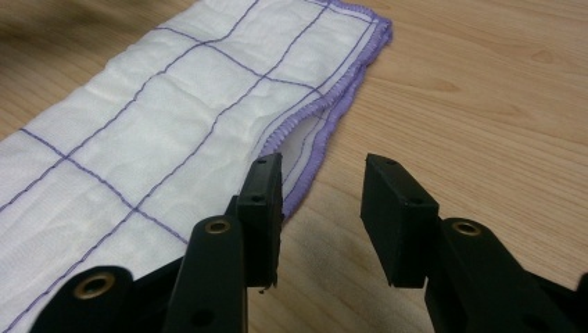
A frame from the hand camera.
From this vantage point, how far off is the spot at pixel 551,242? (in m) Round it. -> 0.12
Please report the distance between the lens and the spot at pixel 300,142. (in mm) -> 151
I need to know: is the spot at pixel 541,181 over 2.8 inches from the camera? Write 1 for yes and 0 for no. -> 1
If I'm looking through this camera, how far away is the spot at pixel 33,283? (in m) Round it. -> 0.11
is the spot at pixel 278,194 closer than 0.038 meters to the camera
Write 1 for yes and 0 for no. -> 0
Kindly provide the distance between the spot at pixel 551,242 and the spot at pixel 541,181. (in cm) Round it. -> 3
